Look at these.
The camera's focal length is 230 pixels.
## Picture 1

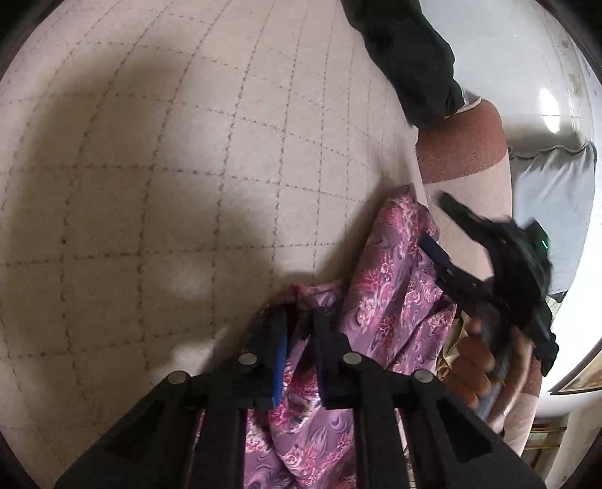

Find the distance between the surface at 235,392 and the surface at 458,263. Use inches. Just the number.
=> 21.3
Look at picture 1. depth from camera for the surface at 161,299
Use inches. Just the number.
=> 3.4
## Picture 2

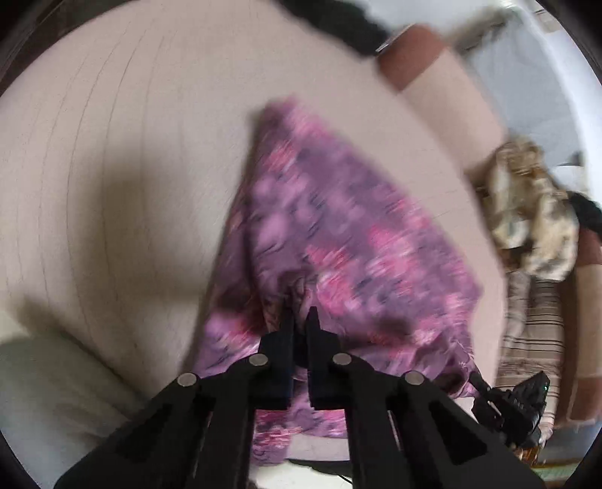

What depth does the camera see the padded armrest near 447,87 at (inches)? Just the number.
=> 14.7
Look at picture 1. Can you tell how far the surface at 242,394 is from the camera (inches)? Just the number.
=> 2.4
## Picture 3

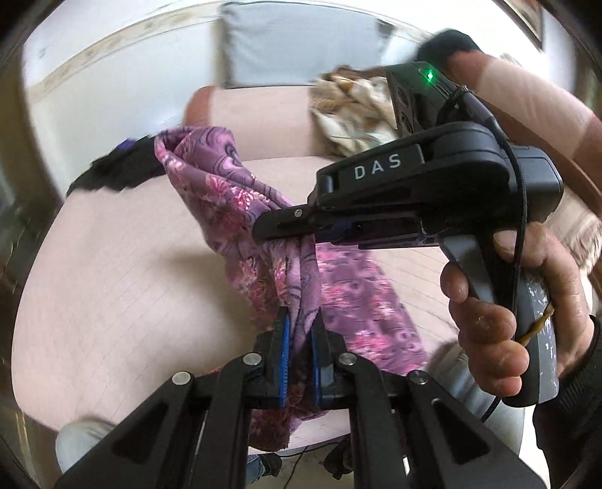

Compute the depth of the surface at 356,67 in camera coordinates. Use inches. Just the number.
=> 25.6
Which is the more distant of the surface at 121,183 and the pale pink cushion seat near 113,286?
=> surface at 121,183
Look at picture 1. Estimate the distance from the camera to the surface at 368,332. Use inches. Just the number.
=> 6.9
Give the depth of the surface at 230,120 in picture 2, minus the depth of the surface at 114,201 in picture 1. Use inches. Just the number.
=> 4.8
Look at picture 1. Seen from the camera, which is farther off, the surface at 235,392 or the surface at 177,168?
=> surface at 177,168
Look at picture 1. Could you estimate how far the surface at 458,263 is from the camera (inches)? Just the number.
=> 17.3
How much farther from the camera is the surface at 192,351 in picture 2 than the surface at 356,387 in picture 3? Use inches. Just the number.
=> 3.0
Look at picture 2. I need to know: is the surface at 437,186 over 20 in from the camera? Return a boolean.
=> false
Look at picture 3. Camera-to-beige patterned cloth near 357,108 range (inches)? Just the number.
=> 23.1
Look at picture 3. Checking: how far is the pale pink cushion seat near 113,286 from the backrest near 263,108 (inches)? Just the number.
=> 25.2
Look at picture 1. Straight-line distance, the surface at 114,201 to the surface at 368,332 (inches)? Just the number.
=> 7.4
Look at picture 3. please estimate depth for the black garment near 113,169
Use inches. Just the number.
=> 21.0
